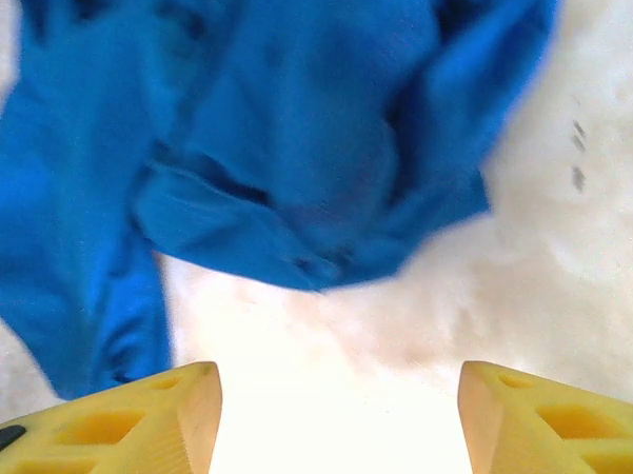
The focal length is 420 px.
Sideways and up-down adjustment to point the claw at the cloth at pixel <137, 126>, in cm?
10.8 centimeters left and 2.4 centimeters up.

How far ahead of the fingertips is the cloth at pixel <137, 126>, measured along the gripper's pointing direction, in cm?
Something like 15.5 centimeters.

